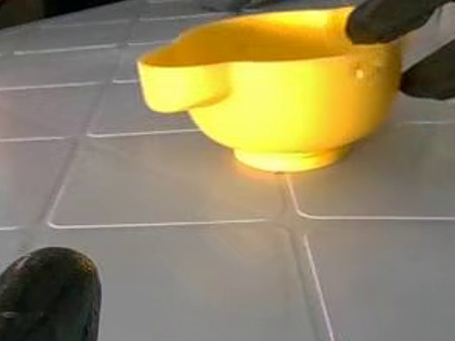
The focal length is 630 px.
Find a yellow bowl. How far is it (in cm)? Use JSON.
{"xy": [275, 85], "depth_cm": 26.1}
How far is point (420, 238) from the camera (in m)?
0.231
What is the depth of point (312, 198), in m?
0.266
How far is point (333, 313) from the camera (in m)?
0.195
